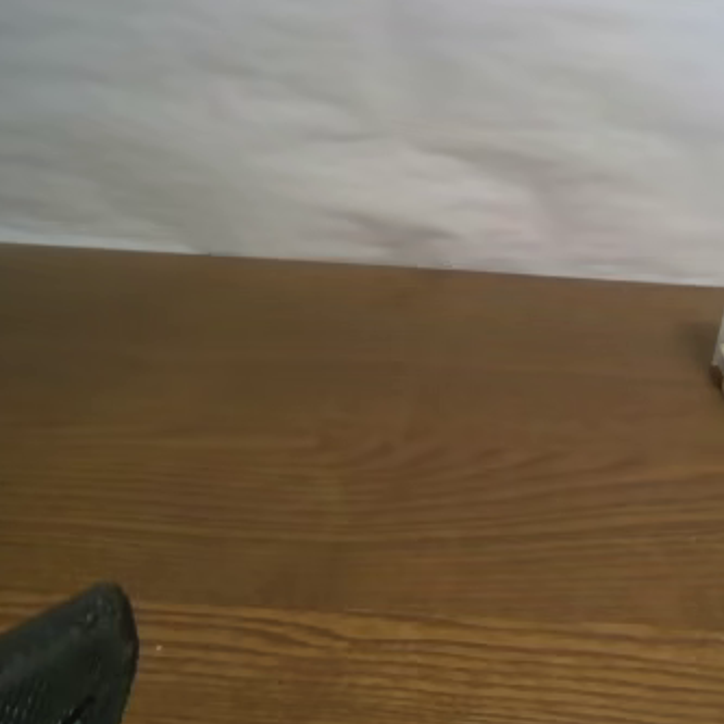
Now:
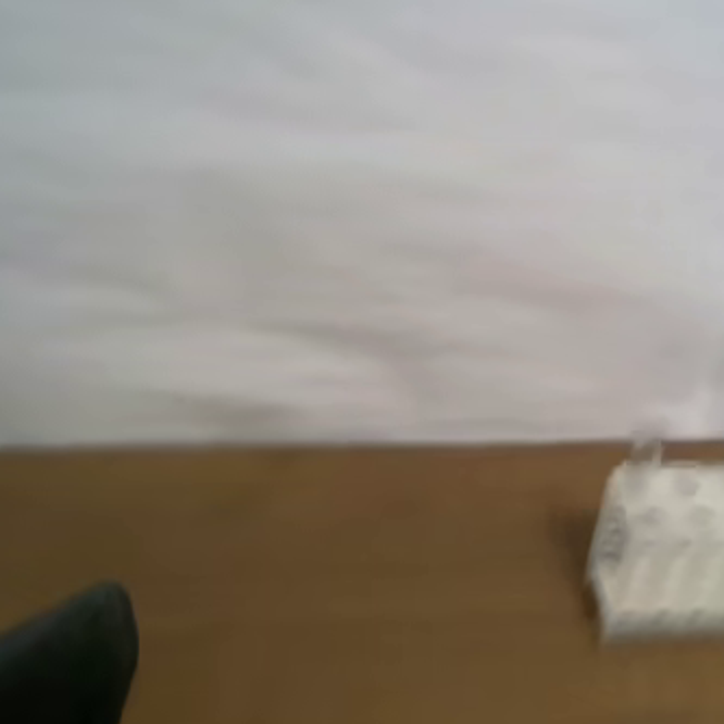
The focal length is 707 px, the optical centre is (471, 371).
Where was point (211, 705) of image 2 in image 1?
[391, 404]
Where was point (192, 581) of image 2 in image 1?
[368, 339]
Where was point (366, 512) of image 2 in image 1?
[511, 311]
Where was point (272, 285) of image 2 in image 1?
[443, 107]
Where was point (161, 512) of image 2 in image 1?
[339, 300]
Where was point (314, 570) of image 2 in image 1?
[469, 340]
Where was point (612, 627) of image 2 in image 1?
out of view
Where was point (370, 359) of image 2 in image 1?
[520, 186]
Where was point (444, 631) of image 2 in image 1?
[584, 382]
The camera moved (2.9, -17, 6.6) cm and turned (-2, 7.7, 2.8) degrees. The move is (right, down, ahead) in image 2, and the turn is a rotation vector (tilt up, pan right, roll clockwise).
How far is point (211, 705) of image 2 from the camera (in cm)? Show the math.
Match in image 1: (391, 404)
Lens distortion: small
Without the rotation = (391, 404) rotated by (2, -7.7, -2.8) degrees = (294, 386)
Parallax in y = 386 - 705 = -319 px
Pixels from centre = 386 - 371 = 15 px
Depth = (focal length · move down - pixels from centre · move ahead) / parallax = (707 · (-17) - 15 · 6.6) / (-319) = (-12019 - 99) / (-319) = -12118 / (-319) = 38.0 cm
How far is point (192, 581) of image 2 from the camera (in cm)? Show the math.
Match in image 1: (368, 339)
Lens distortion: small
Without the rotation = (368, 339) rotated by (2, -7.7, -2.8) degrees = (266, 320)
Parallax in y = 320 - 581 = -261 px
Pixels from centre = 320 - 371 = -51 px
Depth = (focal length · move down - pixels from centre · move ahead) / parallax = (707 · (-17) - (-51) · 6.6) / (-261) = (-12019 - (-336.6)) / (-261) = -11682.4 / (-261) = 44.8 cm
